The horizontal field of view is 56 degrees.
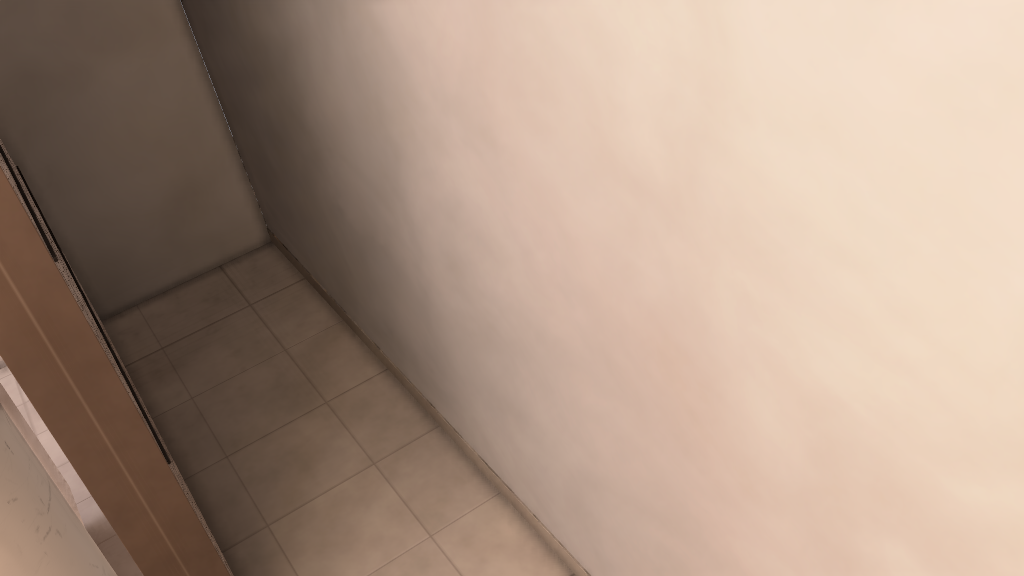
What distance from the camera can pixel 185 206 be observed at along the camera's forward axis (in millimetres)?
3160

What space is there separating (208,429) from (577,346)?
4.959 feet

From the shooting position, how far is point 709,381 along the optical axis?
122.4 centimetres

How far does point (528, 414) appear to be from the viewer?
1.89m

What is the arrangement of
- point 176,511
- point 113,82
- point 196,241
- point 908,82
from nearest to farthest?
1. point 908,82
2. point 176,511
3. point 113,82
4. point 196,241

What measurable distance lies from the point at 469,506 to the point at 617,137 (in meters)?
1.37

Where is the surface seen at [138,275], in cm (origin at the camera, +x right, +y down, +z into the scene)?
(-122.9, -4.1, 317.6)

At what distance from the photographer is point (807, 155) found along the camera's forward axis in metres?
0.88

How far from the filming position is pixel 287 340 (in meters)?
2.93

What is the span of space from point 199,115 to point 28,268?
68.51 inches

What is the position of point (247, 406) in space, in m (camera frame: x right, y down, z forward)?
(-0.746, 0.334, 2.721)

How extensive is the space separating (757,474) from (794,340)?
0.888ft

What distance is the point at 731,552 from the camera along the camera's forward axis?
1.40 m

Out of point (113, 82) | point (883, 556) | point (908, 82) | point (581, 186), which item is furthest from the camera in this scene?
point (113, 82)

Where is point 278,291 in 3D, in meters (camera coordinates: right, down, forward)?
(-0.761, 0.011, 3.145)

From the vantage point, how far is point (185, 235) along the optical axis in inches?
126.18

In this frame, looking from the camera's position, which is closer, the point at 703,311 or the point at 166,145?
the point at 703,311

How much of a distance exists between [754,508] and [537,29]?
0.68 metres

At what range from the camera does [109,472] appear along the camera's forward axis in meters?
1.64

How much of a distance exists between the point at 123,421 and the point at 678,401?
92.7 centimetres

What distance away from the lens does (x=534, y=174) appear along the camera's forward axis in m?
1.38

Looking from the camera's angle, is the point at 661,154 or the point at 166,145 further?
the point at 166,145

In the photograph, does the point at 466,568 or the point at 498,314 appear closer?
the point at 498,314
